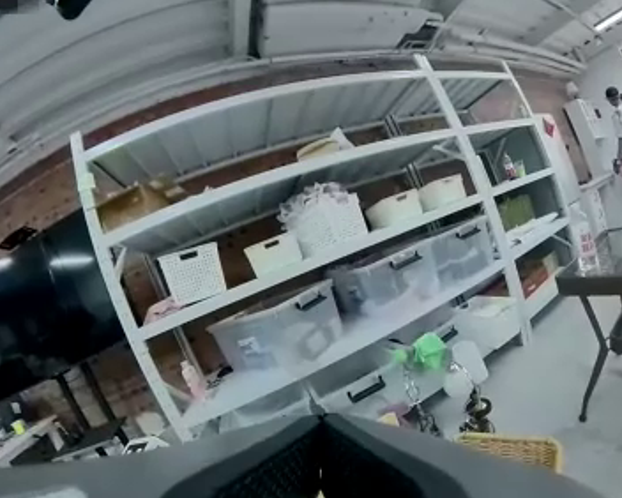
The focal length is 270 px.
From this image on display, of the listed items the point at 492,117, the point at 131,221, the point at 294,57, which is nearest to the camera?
the point at 131,221

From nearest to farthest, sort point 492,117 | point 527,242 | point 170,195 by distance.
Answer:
point 170,195, point 527,242, point 492,117

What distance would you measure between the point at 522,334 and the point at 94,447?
2.476 meters

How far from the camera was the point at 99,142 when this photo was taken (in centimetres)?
162.6

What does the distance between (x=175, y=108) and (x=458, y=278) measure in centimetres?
217.8

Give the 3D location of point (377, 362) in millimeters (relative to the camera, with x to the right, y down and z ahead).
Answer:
(369, 629, 1368)

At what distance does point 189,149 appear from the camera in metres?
1.420

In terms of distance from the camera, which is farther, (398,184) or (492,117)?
(492,117)

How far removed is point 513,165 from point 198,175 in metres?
2.199

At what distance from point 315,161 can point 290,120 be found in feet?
1.775

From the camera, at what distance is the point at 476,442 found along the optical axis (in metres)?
0.219

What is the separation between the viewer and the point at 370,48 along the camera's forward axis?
2059mm

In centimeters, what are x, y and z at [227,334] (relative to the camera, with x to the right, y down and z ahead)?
(-42.0, 41.6, 124.9)

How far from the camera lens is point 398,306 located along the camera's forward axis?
1233 mm

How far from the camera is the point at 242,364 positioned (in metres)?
1.266

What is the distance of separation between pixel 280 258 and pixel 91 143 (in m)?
1.712

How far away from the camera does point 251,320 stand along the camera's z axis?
1.074 m

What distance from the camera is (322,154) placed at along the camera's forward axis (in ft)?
4.203

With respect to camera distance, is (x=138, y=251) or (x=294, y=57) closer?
(x=138, y=251)

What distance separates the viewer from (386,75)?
1.407m

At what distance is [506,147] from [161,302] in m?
2.777

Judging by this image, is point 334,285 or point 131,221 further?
point 334,285

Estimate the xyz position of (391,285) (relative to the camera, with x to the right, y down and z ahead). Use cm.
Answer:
(37.9, 16.6, 121.9)
